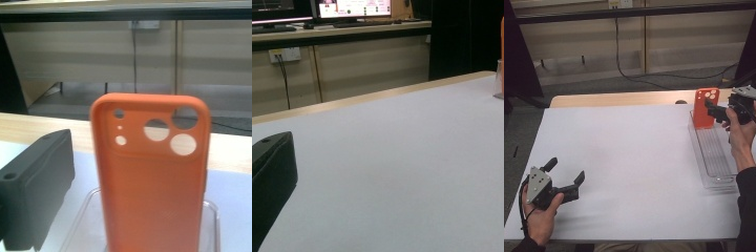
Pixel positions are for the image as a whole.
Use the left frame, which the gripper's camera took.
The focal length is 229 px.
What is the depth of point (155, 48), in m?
1.309
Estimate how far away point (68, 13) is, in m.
0.904
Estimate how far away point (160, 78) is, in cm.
141.6
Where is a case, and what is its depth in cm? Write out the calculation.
Pixel: (151, 173)
Edges: (98, 172), (206, 172)
Span in pixels = 206 − 98 = 108 px
Actual span ≈ 7.5 cm
Distance from the camera = focal length × actual span ÷ span in pixels = 229 × 7.5 ÷ 108 = 15.9 cm
